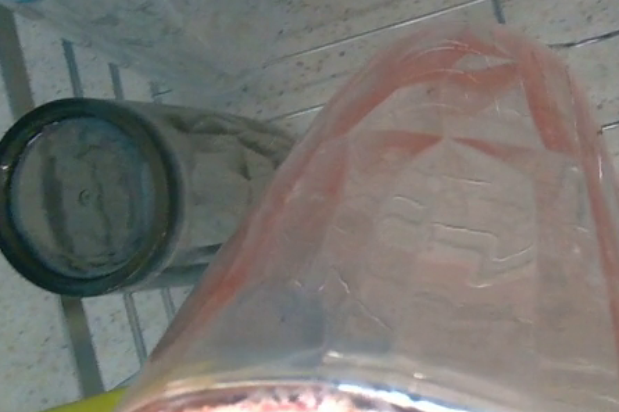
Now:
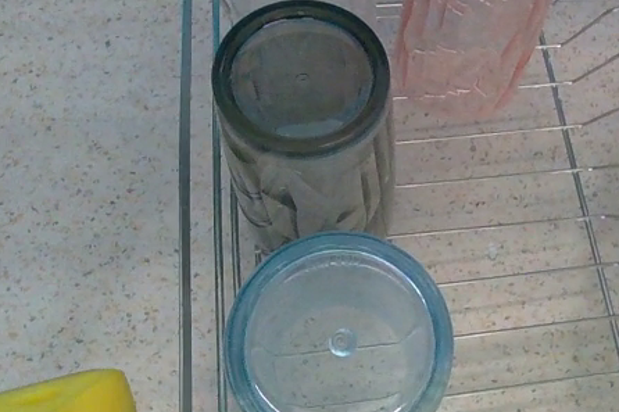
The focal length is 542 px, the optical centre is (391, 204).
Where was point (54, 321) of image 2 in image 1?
[39, 332]
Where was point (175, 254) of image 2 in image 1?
hidden
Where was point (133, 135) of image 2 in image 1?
hidden
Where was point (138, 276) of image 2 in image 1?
hidden
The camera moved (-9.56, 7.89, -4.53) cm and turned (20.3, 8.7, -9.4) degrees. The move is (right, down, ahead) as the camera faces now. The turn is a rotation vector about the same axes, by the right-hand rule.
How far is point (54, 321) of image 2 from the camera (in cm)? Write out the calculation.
Match in image 1: (39, 332)
Lens distortion: small
Corrected for the turn = (39, 332) rotated by (-20.3, -8.7, 9.4) degrees = (-204, 508)
Disparity in x = -204 − 54 = -258 px
Pixels from centre = -204 − 391 = -595 px
Depth = (focal length × move right − pixels from centre × move ahead) / disparity = (542 × (-9.56) − (-595) × (-4.53)) / (-258) = (-5181.52 − 2695.35) / (-258) = -7876.87 / (-258) = 30.5 cm
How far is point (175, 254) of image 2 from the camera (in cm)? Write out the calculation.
Match in image 1: hidden, so can't triangulate
Depth ≈ 32.1 cm
